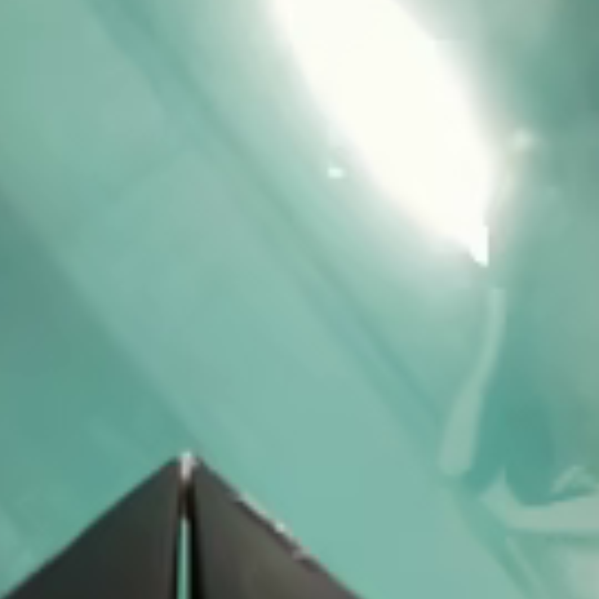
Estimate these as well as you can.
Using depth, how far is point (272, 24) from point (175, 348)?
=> 172 mm
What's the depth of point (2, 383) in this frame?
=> 431 mm
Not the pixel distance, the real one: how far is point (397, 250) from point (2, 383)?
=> 210 mm
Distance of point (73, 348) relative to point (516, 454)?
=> 238 mm
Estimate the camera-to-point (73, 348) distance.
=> 449 mm
